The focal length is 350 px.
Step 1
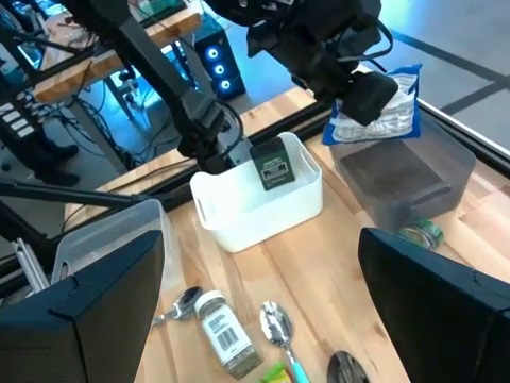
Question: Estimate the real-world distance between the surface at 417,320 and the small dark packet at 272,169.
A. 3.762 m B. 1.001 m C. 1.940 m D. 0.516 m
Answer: D

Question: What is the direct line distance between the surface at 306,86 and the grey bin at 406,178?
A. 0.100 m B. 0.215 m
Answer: B

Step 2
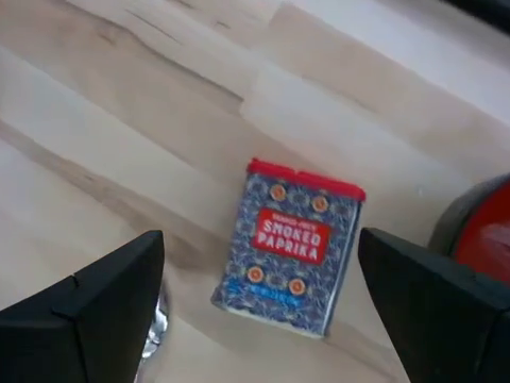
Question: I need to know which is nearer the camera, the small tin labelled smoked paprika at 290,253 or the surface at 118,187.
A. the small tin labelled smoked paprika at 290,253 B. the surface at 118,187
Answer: A

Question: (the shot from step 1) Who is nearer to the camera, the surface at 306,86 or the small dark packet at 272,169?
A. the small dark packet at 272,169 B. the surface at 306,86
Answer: B

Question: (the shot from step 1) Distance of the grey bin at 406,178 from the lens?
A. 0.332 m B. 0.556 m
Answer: B

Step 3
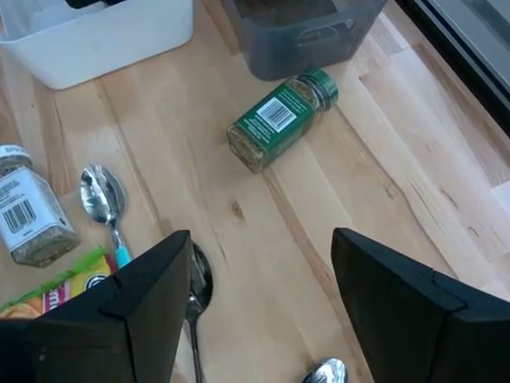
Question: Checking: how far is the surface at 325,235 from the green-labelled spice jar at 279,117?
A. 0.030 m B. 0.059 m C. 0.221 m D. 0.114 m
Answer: D

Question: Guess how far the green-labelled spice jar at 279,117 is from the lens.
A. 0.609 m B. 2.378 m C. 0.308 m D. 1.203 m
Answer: C

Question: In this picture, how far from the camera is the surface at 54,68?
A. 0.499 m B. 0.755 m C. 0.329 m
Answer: C

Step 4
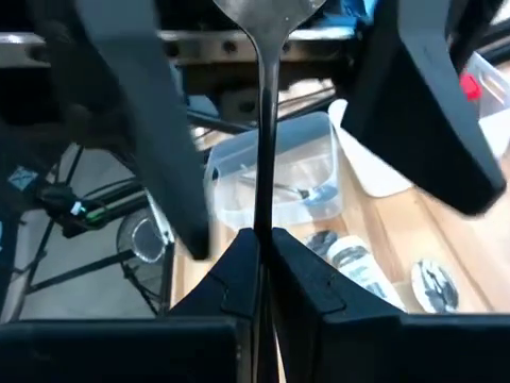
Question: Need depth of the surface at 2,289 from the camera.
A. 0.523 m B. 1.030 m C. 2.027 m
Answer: C

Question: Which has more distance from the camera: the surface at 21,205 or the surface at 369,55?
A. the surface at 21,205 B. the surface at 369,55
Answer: A

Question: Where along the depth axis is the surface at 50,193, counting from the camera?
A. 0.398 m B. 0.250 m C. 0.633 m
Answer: C

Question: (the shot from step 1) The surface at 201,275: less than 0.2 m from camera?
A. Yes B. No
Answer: B

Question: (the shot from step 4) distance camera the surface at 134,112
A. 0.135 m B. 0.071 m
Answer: B

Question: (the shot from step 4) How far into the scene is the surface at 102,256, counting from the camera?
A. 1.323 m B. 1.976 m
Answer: B

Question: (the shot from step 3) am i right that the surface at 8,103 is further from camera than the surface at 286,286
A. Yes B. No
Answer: A

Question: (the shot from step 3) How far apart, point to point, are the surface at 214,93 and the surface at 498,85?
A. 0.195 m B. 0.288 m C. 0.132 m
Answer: B

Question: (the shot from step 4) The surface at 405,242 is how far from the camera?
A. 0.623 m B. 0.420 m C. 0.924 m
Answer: B

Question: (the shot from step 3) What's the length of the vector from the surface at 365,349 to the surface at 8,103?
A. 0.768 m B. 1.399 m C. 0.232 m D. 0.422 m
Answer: D

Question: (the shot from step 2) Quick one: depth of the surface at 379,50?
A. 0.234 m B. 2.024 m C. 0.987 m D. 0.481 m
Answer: A

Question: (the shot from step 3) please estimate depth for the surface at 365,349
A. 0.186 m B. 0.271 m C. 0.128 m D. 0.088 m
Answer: D

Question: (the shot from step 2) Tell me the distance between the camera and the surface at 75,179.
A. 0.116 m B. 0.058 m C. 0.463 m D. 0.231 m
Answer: D

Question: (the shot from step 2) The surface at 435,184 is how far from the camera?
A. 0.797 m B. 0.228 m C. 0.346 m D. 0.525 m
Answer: B

